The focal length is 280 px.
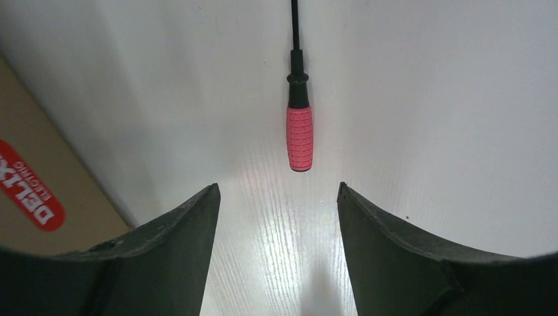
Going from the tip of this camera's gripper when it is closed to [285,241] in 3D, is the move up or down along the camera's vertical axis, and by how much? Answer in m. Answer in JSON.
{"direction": "down", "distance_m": 0.074}

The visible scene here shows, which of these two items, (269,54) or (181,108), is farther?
(181,108)

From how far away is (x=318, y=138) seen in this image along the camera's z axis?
246 mm

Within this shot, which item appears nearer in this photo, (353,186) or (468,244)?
(353,186)

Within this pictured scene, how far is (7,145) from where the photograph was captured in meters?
0.20

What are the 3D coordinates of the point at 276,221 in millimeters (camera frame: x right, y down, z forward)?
(-5, 66, 297)

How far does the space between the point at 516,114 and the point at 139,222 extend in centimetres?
36.9

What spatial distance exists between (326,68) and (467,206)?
199mm

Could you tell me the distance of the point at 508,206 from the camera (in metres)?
0.28

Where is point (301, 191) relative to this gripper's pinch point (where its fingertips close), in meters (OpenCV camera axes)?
(0.021, 0.015, 0.126)

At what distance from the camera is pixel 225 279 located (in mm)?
349

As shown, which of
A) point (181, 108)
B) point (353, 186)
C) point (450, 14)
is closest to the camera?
point (450, 14)

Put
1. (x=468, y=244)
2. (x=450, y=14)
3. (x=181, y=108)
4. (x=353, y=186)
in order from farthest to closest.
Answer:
(x=468, y=244)
(x=353, y=186)
(x=181, y=108)
(x=450, y=14)

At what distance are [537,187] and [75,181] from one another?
16.62 inches

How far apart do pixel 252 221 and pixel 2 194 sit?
0.642 ft

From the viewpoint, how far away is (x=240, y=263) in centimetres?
33.2

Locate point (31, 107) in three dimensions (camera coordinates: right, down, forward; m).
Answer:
(-0.200, -0.040, 0.224)

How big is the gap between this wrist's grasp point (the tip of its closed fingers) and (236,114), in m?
0.11

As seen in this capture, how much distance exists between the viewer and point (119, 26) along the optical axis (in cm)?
20.6

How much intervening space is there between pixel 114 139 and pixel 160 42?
102 mm

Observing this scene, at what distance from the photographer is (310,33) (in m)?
0.20

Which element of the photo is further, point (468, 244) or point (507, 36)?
point (468, 244)

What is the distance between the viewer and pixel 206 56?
0.21 metres

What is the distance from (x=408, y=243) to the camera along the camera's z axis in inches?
2.99

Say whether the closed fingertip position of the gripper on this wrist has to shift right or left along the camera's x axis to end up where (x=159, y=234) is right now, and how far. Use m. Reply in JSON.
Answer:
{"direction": "left", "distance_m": 0.035}

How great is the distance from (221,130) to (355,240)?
0.540 ft

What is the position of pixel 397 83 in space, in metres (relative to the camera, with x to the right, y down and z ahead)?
(0.090, -0.058, 0.220)
